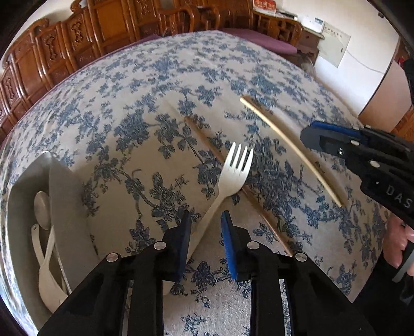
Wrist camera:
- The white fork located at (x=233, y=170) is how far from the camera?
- 14.6cm
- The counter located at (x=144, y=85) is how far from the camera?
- 23.0cm
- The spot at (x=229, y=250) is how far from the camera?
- 8.0cm
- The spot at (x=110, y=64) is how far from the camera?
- 30.4cm
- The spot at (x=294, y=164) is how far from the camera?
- 16.2cm
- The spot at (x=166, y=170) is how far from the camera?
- 15.6cm
